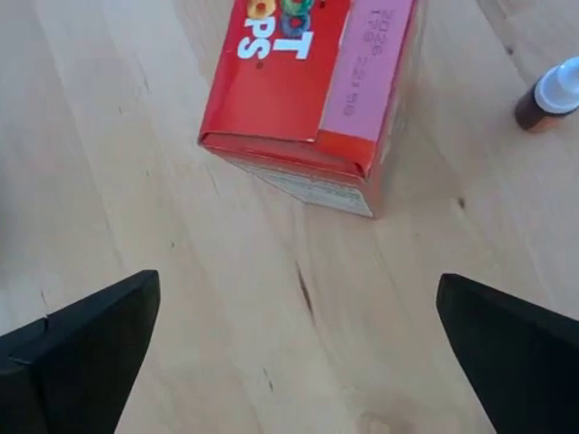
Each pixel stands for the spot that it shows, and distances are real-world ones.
How far is it from the spot at <563, 199> over to the spot at <294, 328>?
139 millimetres.
Which is at less depth: the spot at <563, 199> or the spot at <265, 154>?
The spot at <265, 154>.
What's the as-the-crow-flies distance from the spot at <167, 62> to the spot at <183, 306>?
149 millimetres.
Of the spot at <448, 64> and the spot at <95, 88>, which sits deeper in the scene?
The spot at <95, 88>.
How far does the spot at <448, 64> sit from the spot at <265, 154>?
148 millimetres.
Under 300 millimetres from the camera, the spot at <183, 306>? Answer yes or no.
Yes.
I'd like the distance from the camera to the spot at <294, 328>.
206 millimetres.
